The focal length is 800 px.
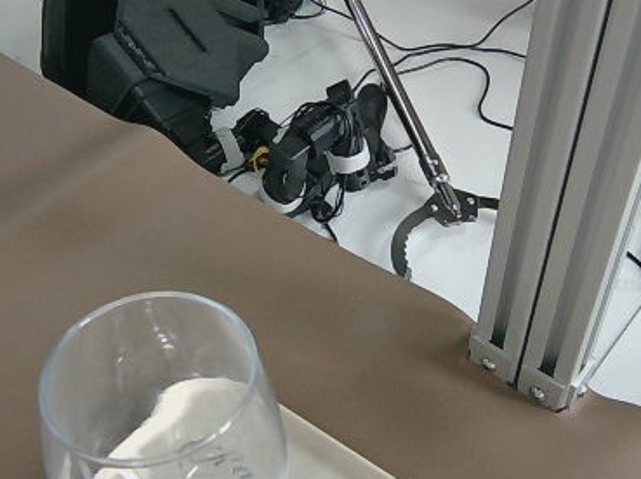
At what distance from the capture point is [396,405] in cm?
46.6

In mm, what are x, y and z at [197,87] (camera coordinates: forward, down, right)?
(729, -138, -112)

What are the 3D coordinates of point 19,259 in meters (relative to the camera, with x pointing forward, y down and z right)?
(0.559, 0.013, -0.205)

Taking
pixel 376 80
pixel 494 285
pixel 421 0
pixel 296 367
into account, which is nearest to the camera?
pixel 494 285

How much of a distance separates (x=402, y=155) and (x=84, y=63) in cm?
32.3

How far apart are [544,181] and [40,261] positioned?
1.149ft

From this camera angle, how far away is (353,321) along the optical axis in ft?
1.685

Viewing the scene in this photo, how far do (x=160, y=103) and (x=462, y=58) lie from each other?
1.353 feet

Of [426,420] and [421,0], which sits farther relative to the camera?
[421,0]

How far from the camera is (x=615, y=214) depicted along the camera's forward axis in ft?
1.186

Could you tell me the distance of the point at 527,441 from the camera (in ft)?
1.463

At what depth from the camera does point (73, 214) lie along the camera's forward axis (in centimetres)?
59.2

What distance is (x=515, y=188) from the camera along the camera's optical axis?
0.390 m

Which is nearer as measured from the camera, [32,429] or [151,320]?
[151,320]

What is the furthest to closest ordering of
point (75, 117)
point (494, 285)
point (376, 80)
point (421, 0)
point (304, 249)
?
point (421, 0) > point (376, 80) > point (75, 117) > point (304, 249) > point (494, 285)

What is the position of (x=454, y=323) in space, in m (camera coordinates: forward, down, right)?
(0.507, 0.053, 0.085)

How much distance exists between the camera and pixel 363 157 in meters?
0.694

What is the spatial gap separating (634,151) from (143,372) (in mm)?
220

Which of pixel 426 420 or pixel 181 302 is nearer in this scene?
pixel 181 302

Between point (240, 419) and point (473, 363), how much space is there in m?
0.278

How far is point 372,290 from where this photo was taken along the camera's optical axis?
53.3cm

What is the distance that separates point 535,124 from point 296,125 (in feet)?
1.055

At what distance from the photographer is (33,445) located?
45.3 centimetres
